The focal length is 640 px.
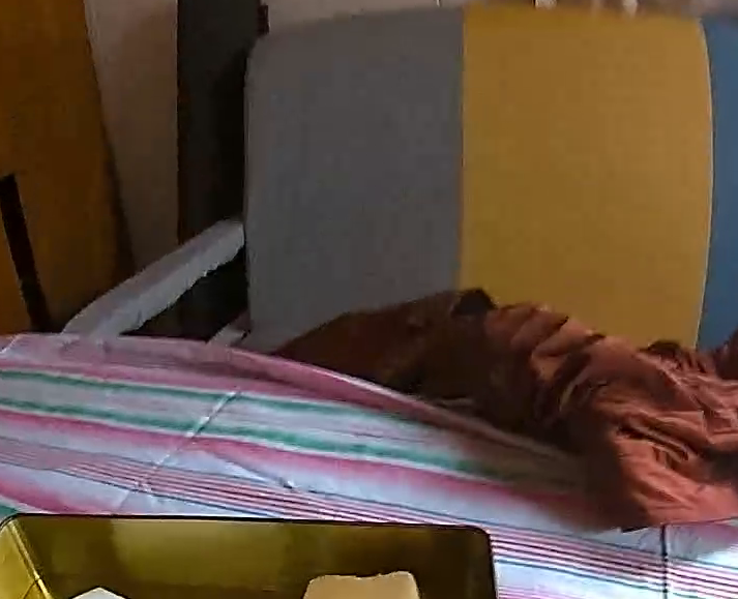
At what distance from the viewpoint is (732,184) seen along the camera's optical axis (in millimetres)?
827

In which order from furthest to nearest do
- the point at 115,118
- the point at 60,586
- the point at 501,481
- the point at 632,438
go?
the point at 115,118 → the point at 501,481 → the point at 632,438 → the point at 60,586

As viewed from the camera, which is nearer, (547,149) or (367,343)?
(367,343)

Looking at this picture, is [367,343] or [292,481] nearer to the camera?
[292,481]

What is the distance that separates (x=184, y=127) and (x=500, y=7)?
2.075ft

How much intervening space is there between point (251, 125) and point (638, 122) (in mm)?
635

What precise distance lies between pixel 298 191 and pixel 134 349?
1.652 ft

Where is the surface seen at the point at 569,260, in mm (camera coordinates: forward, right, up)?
(925, 300, 67)

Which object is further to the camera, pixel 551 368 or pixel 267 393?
pixel 267 393

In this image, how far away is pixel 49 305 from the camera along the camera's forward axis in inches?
49.96

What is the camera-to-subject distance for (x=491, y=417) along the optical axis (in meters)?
0.46

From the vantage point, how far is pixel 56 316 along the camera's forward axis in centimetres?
128.5

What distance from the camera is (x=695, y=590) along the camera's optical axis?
31.0 centimetres

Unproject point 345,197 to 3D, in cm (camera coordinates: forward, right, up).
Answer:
(103.4, -3.6, 16.8)

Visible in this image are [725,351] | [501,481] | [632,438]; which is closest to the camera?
[632,438]

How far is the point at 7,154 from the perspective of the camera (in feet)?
3.73

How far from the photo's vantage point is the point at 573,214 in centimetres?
91.2

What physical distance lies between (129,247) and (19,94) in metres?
0.51

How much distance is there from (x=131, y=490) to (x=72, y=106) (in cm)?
119.2

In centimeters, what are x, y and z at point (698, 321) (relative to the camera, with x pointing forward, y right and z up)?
(87.3, 49.8, -1.0)

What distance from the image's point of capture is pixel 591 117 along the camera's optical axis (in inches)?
34.91

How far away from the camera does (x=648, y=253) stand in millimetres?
883

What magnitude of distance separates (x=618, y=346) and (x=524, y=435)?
0.09m
